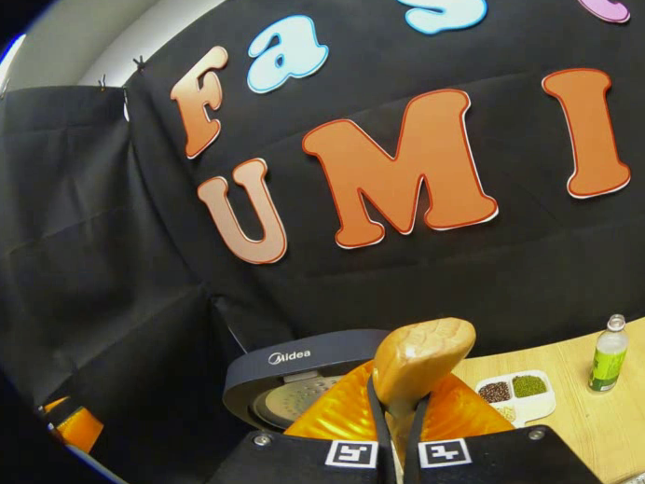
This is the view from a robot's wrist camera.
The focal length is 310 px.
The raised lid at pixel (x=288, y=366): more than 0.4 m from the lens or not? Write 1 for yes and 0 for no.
0

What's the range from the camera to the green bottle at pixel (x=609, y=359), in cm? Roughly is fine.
28 cm

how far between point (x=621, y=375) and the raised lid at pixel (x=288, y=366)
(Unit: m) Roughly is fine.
0.63 m

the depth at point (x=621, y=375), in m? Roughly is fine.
0.30 m

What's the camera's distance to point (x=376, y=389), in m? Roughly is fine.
0.10 m

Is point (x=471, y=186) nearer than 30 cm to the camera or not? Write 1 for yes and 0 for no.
0

